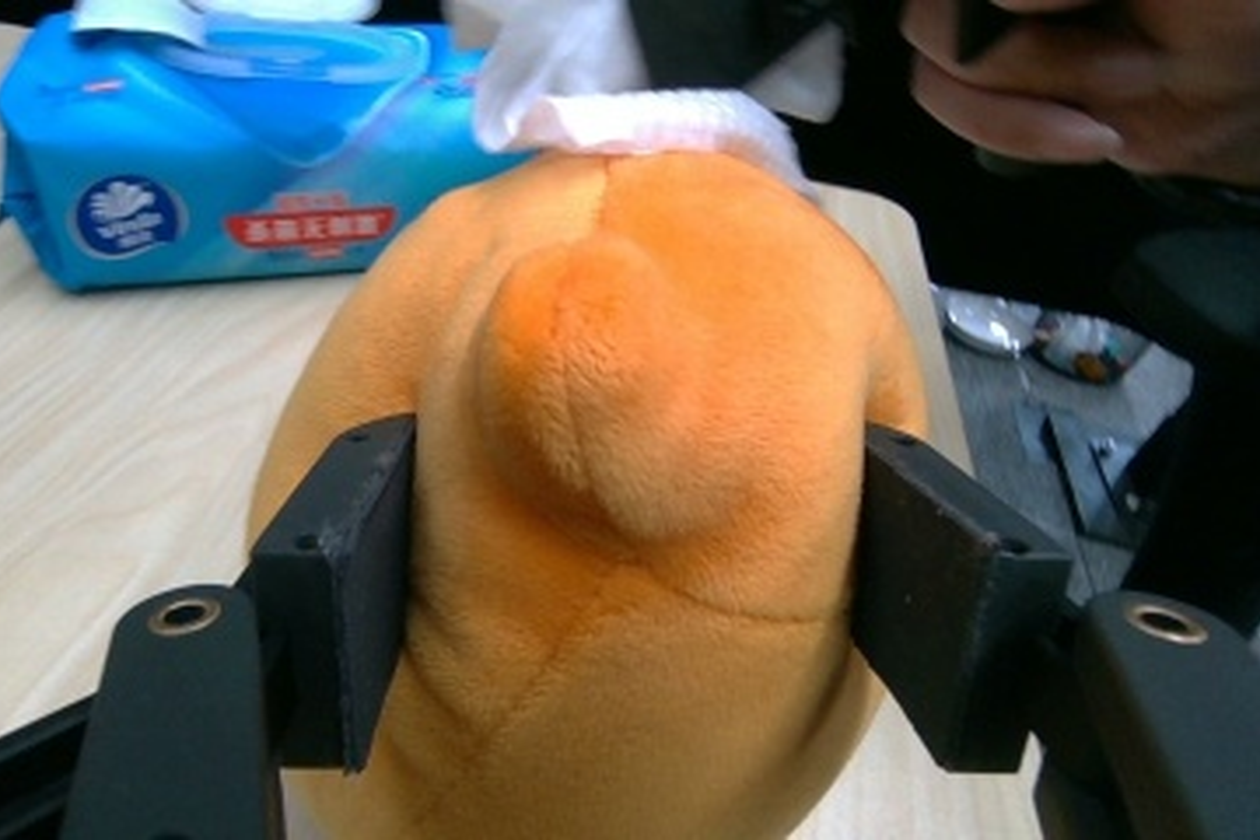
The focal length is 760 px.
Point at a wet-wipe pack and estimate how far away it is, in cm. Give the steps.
Pixel: (229, 152)
Opposite edges: (5, 152), (491, 152)
Size in pixels = 491 - 5 = 486 px
Actual size ≈ 16.1 cm
Depth = focal length × actual size / size in pixels = 760 × 16.1 / 486 = 25.2 cm
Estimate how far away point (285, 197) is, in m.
0.27
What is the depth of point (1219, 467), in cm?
33.2
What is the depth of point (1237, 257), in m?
0.31
